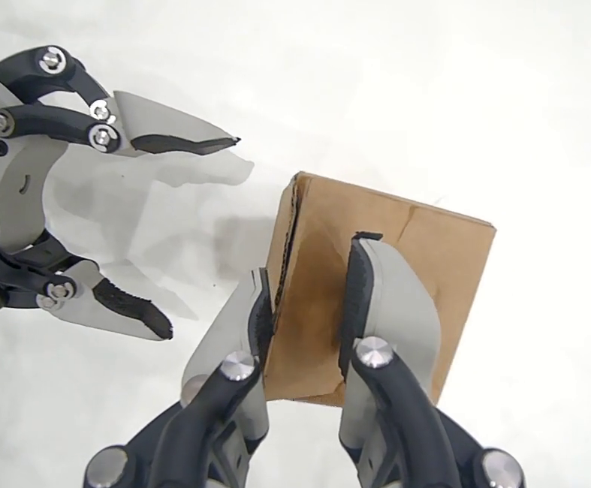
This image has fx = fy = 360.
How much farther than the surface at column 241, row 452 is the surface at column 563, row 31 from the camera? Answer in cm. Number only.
13.0

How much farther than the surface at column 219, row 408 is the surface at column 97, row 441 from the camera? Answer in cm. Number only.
14.8

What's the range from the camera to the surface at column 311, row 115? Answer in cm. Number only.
21.2

